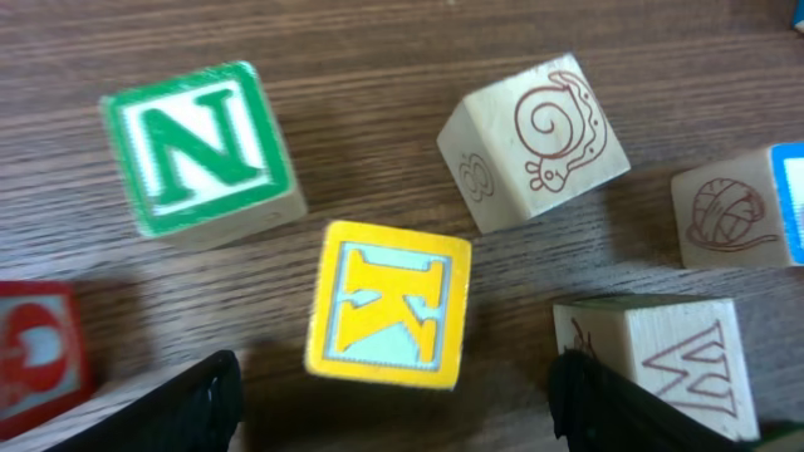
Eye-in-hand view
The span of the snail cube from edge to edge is 0.039m.
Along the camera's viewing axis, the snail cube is 0.089m out.
